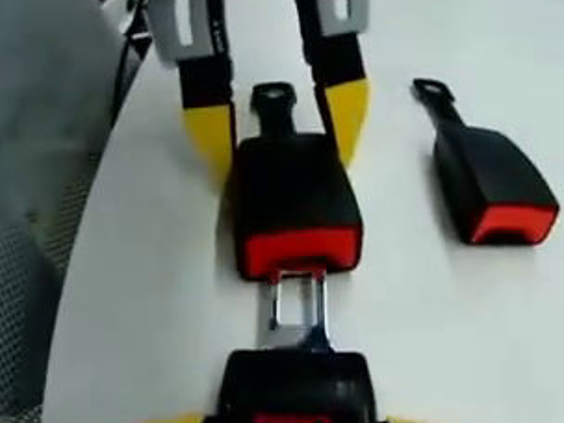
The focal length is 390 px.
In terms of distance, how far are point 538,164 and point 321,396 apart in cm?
21.4

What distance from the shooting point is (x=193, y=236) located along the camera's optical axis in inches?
7.02

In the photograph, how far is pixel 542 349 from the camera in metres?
0.136

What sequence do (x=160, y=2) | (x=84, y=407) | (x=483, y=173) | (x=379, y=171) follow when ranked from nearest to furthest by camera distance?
(x=84, y=407)
(x=160, y=2)
(x=483, y=173)
(x=379, y=171)

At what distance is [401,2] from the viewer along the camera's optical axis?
1.442 ft

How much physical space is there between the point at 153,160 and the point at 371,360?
15.9cm

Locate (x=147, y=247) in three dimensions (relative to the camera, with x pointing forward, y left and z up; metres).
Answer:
(0.174, 0.062, -0.016)

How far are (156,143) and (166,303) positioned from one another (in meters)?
0.111

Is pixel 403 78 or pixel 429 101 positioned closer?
pixel 429 101

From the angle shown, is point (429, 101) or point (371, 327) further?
point (429, 101)

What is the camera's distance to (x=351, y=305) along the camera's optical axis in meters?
0.154

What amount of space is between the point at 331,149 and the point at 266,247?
0.060 m

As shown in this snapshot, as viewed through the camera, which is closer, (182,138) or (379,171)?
(379,171)

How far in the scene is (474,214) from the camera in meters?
0.162

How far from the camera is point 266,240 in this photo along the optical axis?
0.480ft

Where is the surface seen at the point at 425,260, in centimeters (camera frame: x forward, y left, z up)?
(16.9, -6.5, -2.1)

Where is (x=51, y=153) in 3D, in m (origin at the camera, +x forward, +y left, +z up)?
(0.212, 0.142, 0.039)

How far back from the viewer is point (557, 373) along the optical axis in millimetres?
128

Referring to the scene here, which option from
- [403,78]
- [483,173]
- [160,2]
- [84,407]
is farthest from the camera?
[403,78]

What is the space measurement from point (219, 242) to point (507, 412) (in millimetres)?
143

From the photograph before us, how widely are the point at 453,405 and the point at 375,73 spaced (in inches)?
9.61

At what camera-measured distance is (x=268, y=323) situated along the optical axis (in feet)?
0.482

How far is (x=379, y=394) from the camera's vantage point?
0.128m
